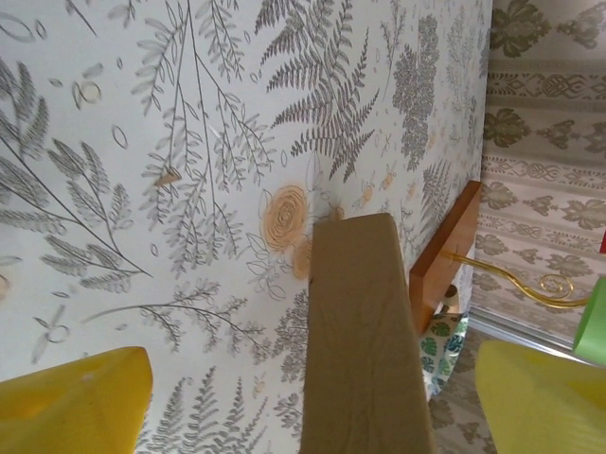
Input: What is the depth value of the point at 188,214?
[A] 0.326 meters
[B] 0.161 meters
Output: B
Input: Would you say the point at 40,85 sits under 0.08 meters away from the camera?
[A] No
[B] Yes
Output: A
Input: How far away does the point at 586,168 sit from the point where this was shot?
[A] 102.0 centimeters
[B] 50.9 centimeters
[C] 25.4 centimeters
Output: B
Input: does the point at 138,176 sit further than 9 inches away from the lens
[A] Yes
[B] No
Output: B
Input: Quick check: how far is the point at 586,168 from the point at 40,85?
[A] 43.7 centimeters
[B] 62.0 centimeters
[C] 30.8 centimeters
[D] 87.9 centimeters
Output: B
